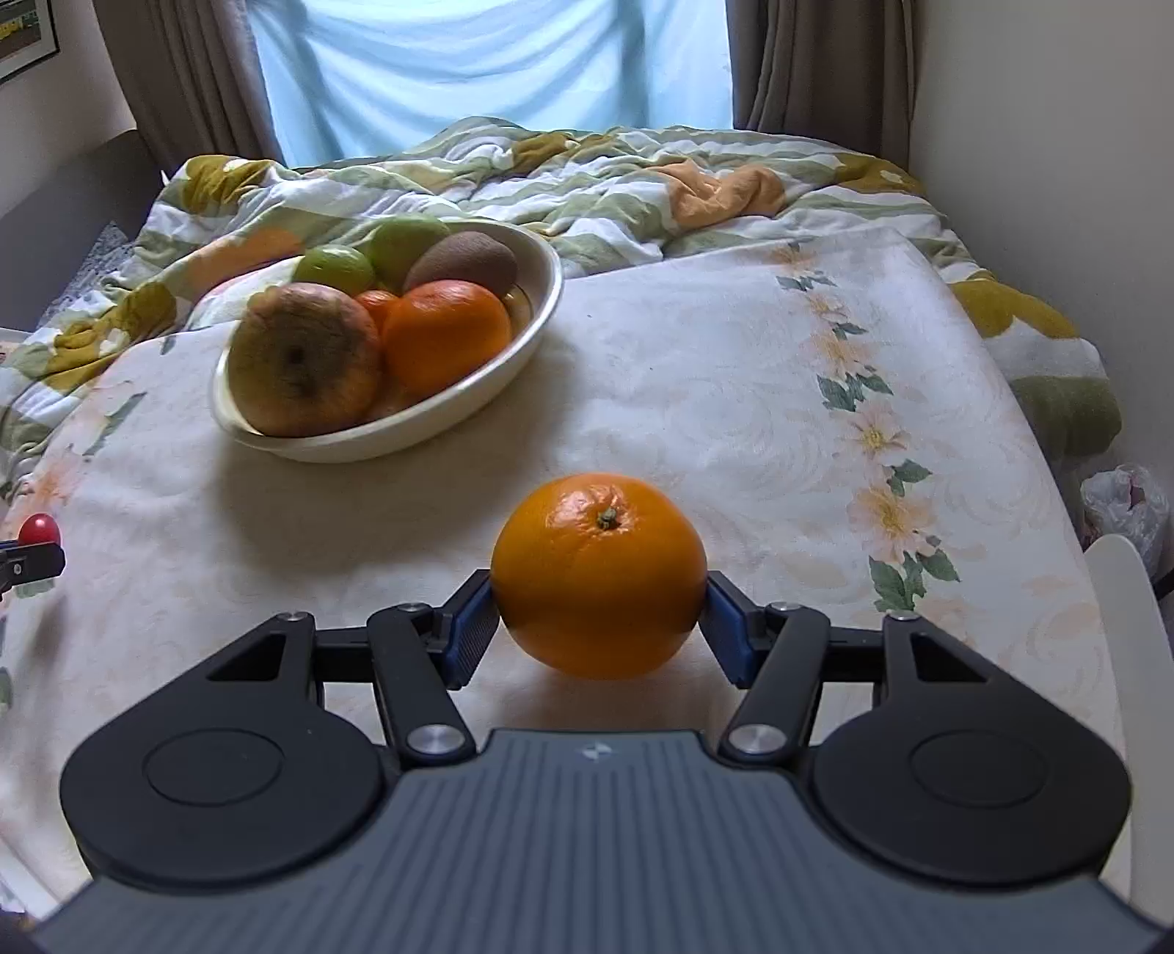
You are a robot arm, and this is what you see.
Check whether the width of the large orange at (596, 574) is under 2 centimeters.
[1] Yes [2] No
2
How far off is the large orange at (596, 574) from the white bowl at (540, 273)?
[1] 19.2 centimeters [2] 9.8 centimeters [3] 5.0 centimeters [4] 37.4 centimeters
1
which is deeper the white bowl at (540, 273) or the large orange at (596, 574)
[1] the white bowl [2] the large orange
1
